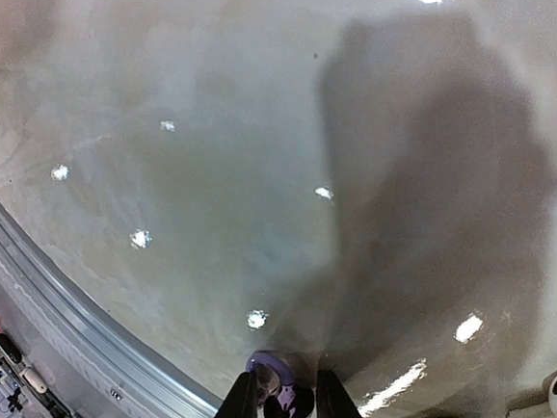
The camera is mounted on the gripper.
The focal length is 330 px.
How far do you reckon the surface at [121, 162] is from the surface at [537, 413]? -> 0.146 metres
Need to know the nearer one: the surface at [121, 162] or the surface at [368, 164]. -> The surface at [368, 164]
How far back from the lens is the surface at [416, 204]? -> 0.060 metres
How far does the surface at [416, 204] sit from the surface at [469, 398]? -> 0.064 metres
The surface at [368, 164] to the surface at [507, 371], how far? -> 0.067 metres
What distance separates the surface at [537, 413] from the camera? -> 0.062 metres
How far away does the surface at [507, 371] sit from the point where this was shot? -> 0.064 metres
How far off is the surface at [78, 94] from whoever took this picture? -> 0.087 metres
